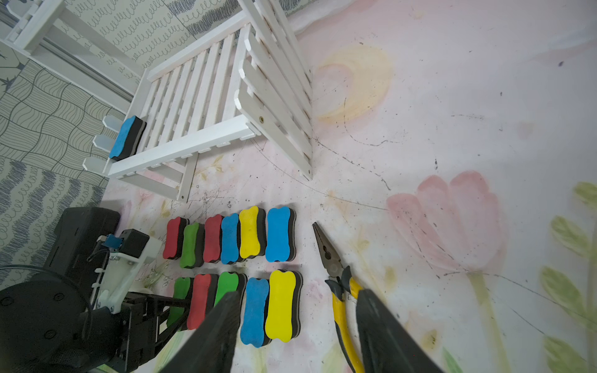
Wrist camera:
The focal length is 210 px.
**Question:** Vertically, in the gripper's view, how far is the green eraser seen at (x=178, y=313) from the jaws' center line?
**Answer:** Down 22.3 cm.

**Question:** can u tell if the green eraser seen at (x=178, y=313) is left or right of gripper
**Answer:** Left.

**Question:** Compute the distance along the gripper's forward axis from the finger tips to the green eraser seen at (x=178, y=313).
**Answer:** 13.8 cm.

